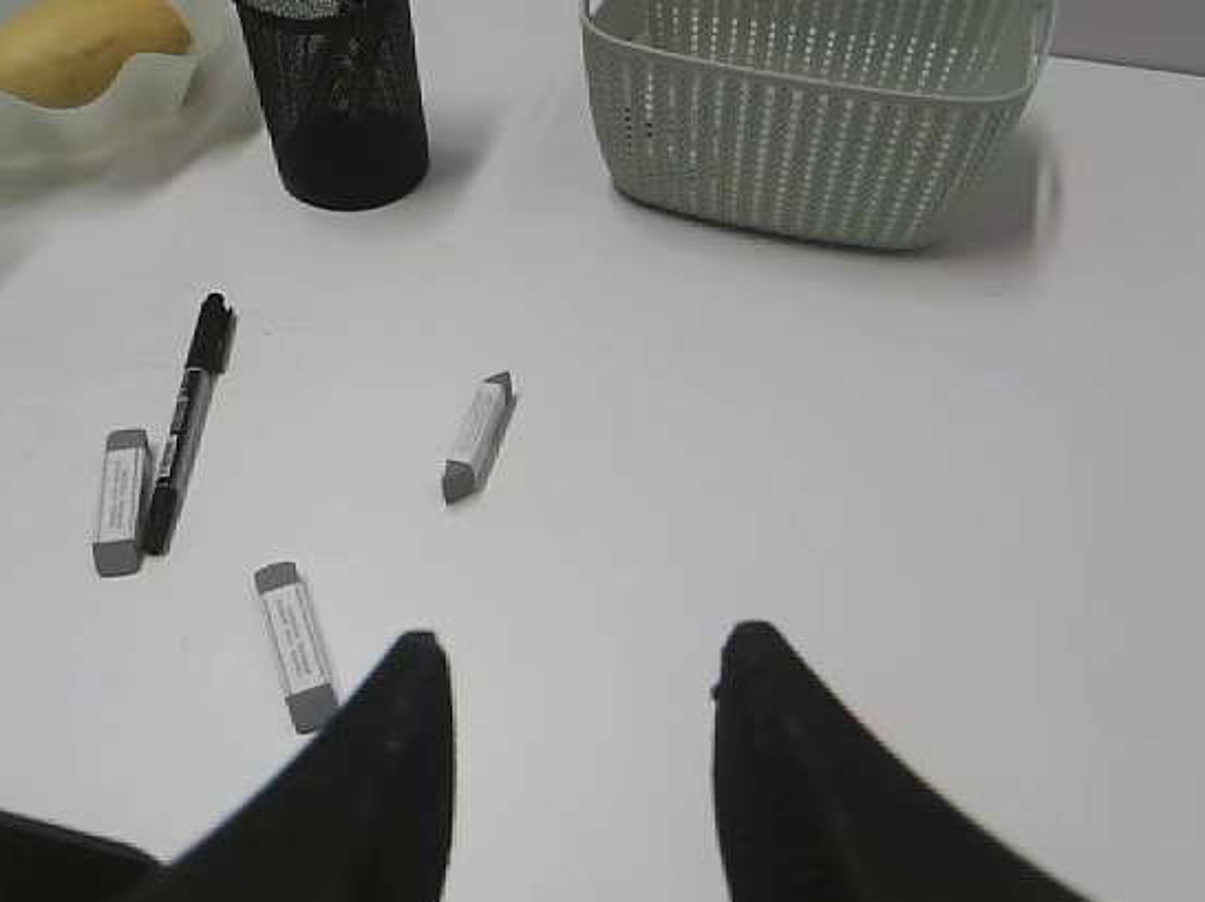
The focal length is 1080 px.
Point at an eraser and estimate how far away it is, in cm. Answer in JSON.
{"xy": [126, 446], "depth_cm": 41.4}
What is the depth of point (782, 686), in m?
0.102
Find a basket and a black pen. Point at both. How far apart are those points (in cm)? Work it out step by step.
Basket: pixel (808, 120), depth: about 45.4 cm
Black pen: pixel (206, 362), depth: about 44.7 cm
Offset across the image: about 26.9 cm
Depth offset = 45.4 - 44.7 = 0.7 cm
Distance = sqrt(offset across the image^2 + depth offset^2) = sqrt(26.9^2 + 0.7^2) = 26.9 cm
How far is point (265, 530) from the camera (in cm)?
40.2
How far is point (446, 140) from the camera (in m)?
0.559
